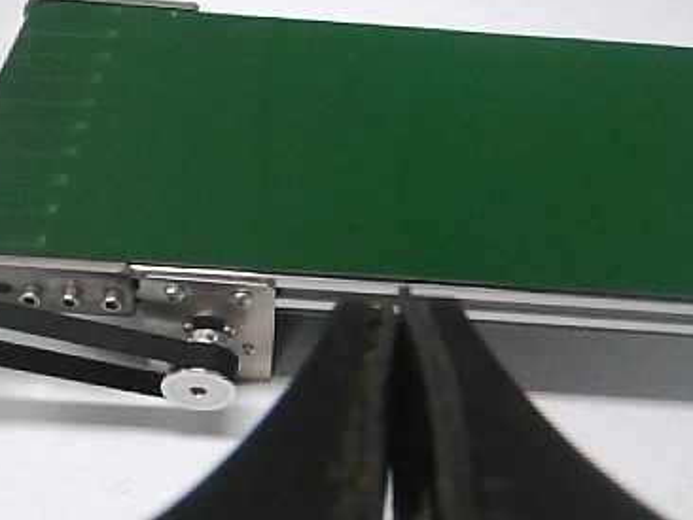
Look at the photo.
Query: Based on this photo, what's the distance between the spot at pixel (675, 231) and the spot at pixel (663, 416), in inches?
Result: 3.3
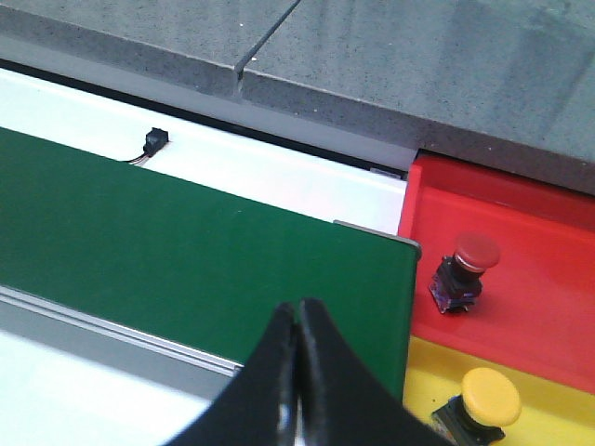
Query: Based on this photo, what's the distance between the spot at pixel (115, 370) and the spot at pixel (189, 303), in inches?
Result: 3.6
